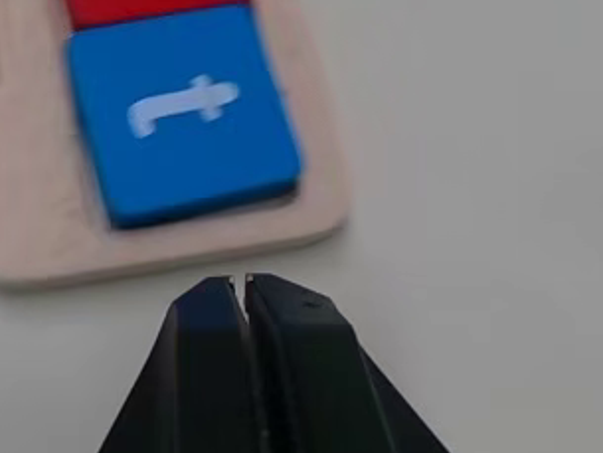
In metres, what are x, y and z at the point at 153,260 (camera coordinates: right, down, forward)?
(-0.024, 0.005, 0.123)

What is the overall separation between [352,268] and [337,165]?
0.02 meters

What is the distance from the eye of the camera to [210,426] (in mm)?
67

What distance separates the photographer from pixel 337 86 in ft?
0.48

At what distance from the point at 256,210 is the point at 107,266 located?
1.04 inches

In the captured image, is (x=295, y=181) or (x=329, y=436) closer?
(x=329, y=436)

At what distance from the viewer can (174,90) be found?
0.412 feet

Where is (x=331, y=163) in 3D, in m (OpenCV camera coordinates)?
(0.005, -0.011, 0.138)

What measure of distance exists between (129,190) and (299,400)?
5.9 cm

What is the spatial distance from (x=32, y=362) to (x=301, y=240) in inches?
1.90

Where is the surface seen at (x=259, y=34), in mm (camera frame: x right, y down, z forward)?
(-7, -33, 134)

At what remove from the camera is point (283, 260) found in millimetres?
133

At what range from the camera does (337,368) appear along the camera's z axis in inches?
2.92

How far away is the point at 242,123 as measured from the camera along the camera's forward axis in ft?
0.42

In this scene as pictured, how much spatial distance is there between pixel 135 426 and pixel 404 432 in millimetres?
25

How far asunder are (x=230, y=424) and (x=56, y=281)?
2.34 inches

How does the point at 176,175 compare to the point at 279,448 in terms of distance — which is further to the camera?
the point at 176,175

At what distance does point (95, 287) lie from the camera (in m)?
0.12

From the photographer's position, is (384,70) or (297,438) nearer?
(297,438)

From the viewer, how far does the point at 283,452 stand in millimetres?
68

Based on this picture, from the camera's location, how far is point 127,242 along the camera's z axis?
122mm
